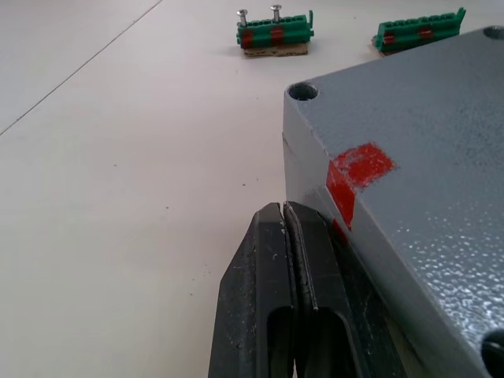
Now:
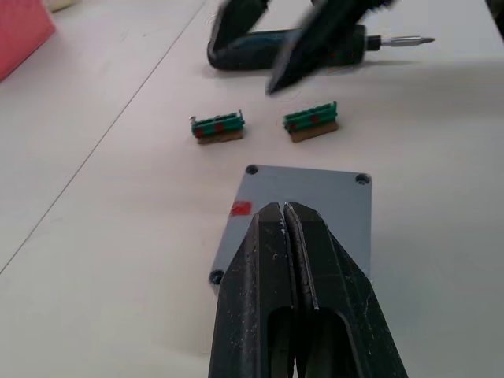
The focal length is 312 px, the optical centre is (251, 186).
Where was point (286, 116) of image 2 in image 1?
[382, 24]
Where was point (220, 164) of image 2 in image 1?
[274, 84]
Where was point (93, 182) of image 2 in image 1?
[90, 90]
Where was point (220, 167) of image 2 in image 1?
[274, 87]
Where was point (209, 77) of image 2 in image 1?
out of view
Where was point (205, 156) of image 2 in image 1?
[253, 71]
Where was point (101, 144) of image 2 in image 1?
[111, 47]
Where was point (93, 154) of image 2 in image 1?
[97, 58]
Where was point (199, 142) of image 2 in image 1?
[246, 53]
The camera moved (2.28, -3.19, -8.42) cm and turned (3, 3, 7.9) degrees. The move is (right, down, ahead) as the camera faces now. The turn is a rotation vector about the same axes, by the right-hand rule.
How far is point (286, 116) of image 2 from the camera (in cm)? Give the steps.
Match in image 1: (382, 24)
Lens distortion: small
Without the rotation = (382, 24) rotated by (-3, -3, -7.9) degrees = (339, 32)
Disparity in y = 32 - 116 = -84 px
Pixels from centre = 32 - 186 = -154 px
Depth = (focal length · move down - pixels from centre · move ahead) / disparity = (312 · (-3.19) - (-154) · (-8.42)) / (-84) = (-995.28 - 1296.68) / (-84) = -2291.96 / (-84) = 27.3 cm
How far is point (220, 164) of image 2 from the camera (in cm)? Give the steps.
Match in image 1: (274, 84)
Lens distortion: small
Without the rotation = (274, 84) rotated by (-3, -3, -7.9) degrees = (245, 101)
Disparity in y = 101 - 164 = -63 px
Pixels from centre = 101 - 186 = -85 px
Depth = (focal length · move down - pixels from centre · move ahead) / disparity = (312 · (-3.19) - (-85) · (-8.42)) / (-63) = (-995.28 - 715.7) / (-63) = -1710.98 / (-63) = 27.2 cm
